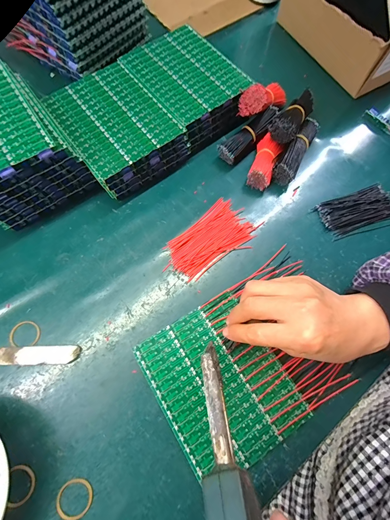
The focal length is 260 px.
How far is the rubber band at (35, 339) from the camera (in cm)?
28.6
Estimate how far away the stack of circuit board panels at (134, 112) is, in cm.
37.4
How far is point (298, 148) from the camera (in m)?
0.356
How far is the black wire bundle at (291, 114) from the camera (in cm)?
35.5
